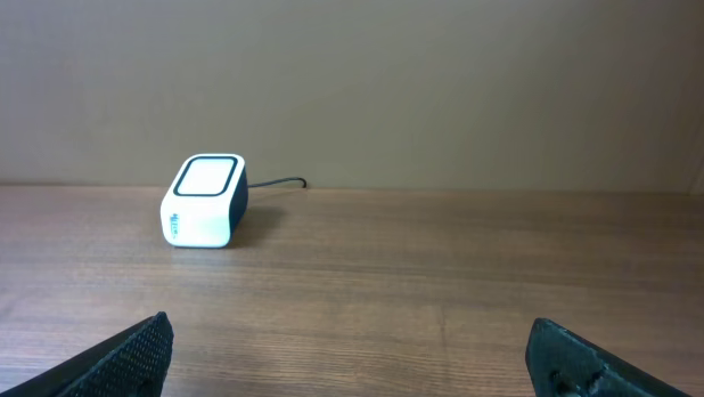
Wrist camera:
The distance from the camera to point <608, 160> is 59 centimetres.
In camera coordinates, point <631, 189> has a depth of 61 centimetres.
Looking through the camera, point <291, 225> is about 53 centimetres away.
